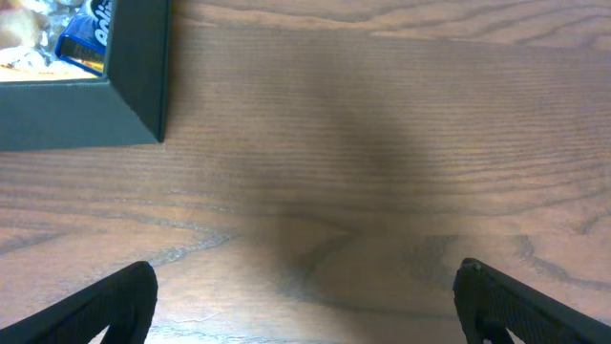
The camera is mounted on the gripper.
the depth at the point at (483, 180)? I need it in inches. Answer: 9.5 inches
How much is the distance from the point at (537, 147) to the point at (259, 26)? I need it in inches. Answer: 10.2 inches
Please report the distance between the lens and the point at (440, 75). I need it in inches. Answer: 10.8 inches
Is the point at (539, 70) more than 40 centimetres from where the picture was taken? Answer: no
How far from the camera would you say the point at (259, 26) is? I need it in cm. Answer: 27.4 centimetres
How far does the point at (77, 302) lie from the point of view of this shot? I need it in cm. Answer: 6.7 centimetres
